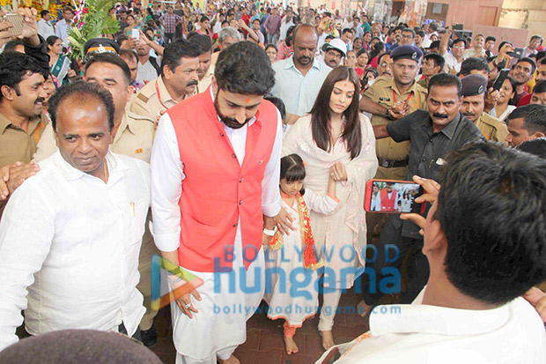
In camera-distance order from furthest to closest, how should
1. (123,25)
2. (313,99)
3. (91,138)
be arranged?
(123,25) > (313,99) > (91,138)

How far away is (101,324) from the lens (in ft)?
5.51

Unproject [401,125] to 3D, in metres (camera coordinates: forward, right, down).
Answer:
(2.96, 1.00, -0.44)

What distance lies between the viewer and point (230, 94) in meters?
1.77

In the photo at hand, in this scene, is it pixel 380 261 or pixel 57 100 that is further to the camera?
pixel 380 261

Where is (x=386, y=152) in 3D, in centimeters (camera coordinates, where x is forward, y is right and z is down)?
(347, 104, -27)

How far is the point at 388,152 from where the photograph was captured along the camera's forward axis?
3461 millimetres

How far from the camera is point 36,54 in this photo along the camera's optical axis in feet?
11.5

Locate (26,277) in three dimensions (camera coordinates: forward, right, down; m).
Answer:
(1.36, -0.88, 0.34)

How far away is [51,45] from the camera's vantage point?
5.43m

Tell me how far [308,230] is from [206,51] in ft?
7.62

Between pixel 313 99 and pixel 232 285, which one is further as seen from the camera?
pixel 313 99

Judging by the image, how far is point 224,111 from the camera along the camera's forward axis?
72.4 inches

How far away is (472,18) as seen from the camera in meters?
20.9

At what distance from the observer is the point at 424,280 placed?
2.81 m

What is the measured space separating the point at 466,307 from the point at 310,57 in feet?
10.8

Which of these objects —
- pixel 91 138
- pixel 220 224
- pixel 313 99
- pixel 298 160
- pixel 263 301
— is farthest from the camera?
pixel 313 99

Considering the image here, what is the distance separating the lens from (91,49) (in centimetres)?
314

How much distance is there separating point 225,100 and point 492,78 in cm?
554

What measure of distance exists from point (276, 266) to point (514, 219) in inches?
83.8

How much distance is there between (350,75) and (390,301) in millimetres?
2064

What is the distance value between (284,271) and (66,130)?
1.77 meters

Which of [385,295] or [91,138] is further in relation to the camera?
[385,295]
